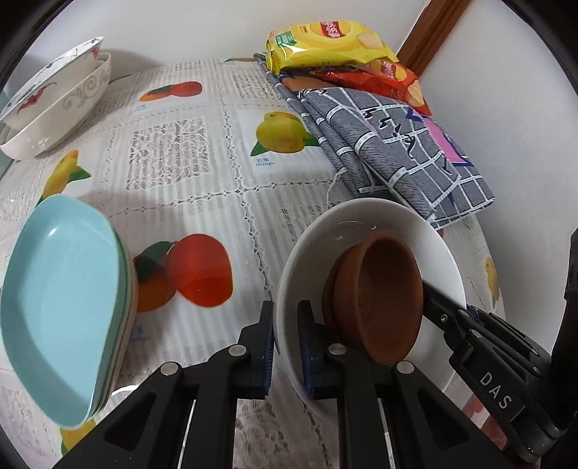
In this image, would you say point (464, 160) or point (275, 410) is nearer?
point (275, 410)

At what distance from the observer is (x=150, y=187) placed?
15.2 centimetres

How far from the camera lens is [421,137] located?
0.22 metres

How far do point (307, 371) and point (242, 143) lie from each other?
194mm

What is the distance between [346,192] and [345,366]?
16.6 cm

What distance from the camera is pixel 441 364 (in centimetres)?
10.0

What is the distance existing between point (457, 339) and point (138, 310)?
0.625 ft

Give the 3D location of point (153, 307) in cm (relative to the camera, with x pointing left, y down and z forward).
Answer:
(8.7, 3.8, 12.5)

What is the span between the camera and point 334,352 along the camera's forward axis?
74 mm

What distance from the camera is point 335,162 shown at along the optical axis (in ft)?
0.65

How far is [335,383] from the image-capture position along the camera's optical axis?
2.51 inches

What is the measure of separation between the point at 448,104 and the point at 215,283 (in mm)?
564

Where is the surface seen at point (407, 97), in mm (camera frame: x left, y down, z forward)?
(-191, -241, 246)

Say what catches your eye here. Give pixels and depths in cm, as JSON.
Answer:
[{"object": "white bowl", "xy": [379, 217], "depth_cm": 12.1}, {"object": "folded grey checked cloth", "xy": [390, 152], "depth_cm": 15.8}]

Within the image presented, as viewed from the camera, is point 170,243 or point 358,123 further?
point 358,123

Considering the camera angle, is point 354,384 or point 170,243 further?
point 170,243

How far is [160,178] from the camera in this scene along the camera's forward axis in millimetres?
157

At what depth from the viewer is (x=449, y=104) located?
1.007ft
